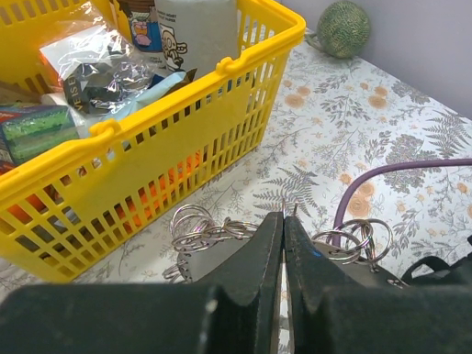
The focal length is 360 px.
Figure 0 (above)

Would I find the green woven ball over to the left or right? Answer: right
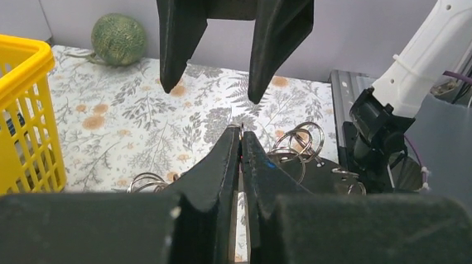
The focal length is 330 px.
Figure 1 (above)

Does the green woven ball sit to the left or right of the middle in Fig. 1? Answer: left
